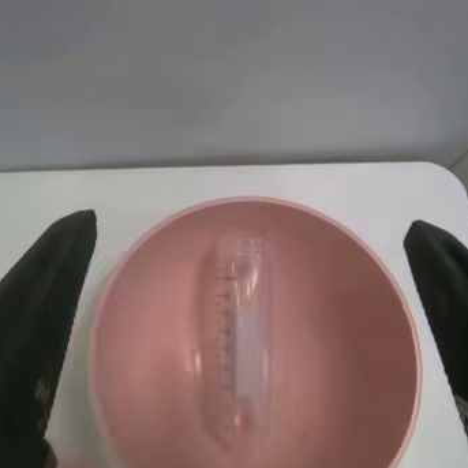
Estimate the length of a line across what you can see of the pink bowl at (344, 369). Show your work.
True size ≈ 14.6 cm
Edges: (92, 336), (416, 344)
Size in the image = √((416 − 92)² + (344 − 336)²) = 324 px
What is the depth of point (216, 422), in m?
0.24
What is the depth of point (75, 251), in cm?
11.4
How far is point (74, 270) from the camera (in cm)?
11.4
